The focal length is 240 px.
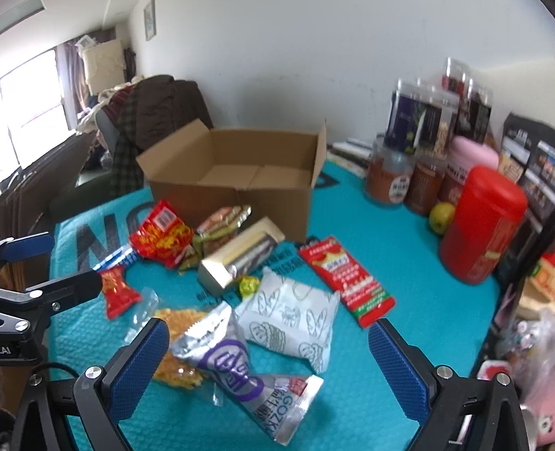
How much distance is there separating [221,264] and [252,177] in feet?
0.89

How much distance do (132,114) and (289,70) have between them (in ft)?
1.88

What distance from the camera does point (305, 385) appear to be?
15.9cm

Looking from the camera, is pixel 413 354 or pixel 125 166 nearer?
pixel 413 354

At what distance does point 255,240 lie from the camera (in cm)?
26.9

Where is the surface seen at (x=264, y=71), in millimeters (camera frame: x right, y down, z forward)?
(-43, -566, 758)

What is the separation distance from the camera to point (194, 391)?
0.17 meters

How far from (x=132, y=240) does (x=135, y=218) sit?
0.411 ft

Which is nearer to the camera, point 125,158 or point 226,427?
point 226,427

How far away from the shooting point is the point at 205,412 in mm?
158

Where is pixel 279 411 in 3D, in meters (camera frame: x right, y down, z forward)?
(0.003, 0.138, 0.142)

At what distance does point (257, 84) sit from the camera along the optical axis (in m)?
0.82

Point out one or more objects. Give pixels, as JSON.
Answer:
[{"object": "round red canister", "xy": [481, 223]}]

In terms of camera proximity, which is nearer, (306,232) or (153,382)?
(153,382)

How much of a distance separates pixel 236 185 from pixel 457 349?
439mm

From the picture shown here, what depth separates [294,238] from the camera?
329 millimetres

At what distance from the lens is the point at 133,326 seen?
0.726 feet

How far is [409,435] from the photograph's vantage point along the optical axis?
5.08 inches
